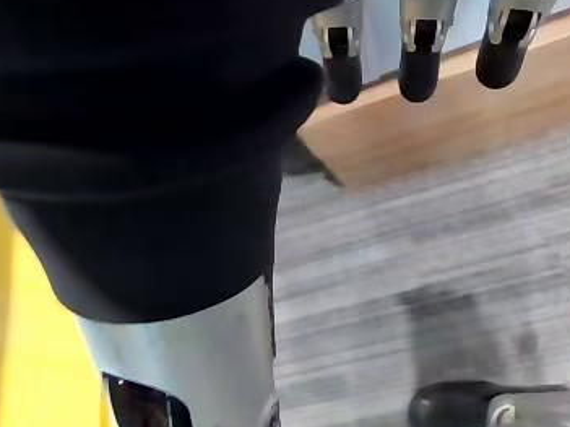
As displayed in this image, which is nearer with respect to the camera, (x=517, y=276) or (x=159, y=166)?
(x=159, y=166)

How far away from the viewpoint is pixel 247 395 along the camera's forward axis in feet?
0.237

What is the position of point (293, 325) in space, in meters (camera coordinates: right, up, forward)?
(0.012, -0.142, 0.632)

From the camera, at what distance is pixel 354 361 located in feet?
1.924

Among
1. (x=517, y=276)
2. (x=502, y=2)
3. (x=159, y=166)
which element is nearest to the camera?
(x=159, y=166)

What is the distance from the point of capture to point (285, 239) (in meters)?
0.672

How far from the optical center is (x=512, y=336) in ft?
1.701

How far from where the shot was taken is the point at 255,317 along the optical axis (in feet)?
0.233

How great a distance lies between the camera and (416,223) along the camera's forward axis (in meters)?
0.598

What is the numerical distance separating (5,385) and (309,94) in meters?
0.641

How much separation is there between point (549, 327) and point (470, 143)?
22.8cm

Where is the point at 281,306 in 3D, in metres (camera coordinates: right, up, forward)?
(-0.002, -0.120, 0.648)

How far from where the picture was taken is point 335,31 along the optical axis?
0.135 m

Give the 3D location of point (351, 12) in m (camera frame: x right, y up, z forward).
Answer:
(0.018, 0.054, 0.130)

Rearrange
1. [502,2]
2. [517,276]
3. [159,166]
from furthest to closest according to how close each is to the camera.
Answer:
[517,276]
[502,2]
[159,166]

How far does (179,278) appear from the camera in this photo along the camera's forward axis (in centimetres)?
6.1

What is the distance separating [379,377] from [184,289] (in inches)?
21.65

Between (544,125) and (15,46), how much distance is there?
24.33 inches

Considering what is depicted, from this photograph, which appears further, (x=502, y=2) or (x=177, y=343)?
(x=502, y=2)

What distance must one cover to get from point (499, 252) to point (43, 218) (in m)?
0.562

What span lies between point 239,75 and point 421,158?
576 millimetres

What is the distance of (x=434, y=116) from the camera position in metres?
0.520

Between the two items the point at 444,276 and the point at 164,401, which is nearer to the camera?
the point at 164,401
